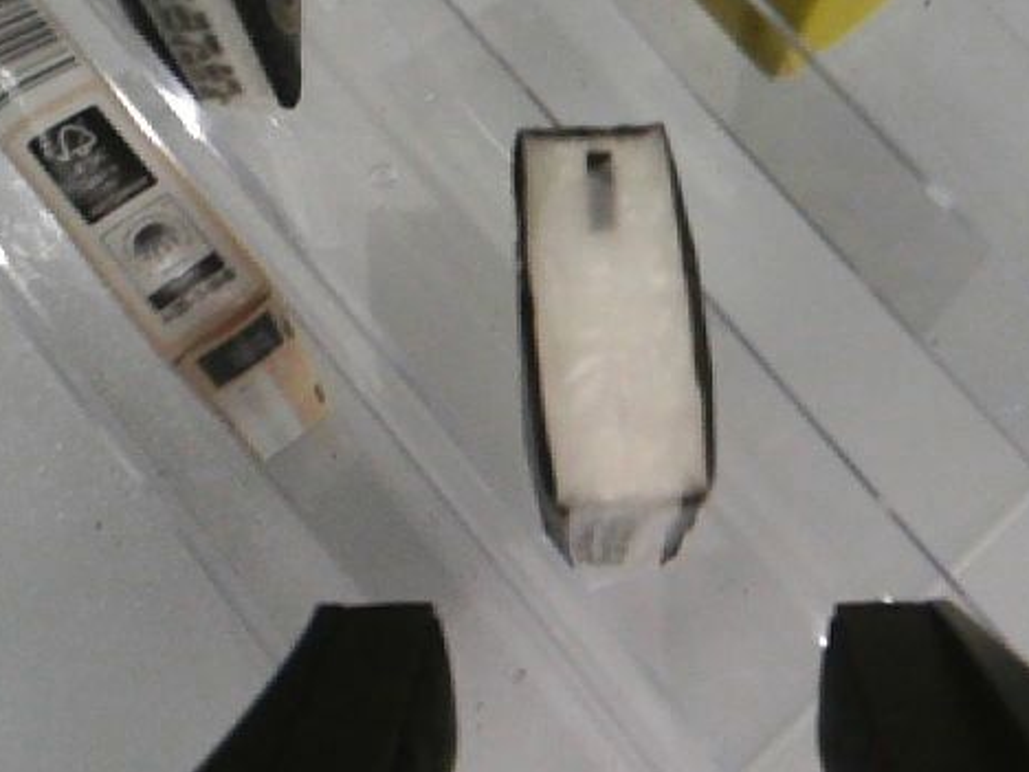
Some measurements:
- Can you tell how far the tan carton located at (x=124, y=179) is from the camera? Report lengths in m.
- 0.213m
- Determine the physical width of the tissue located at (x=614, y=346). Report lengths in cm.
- 2.6cm
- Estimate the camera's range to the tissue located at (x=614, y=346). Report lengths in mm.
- 151mm
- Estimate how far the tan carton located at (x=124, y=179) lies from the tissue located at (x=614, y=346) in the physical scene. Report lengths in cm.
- 11.9cm
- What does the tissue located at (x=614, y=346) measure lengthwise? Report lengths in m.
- 0.067m
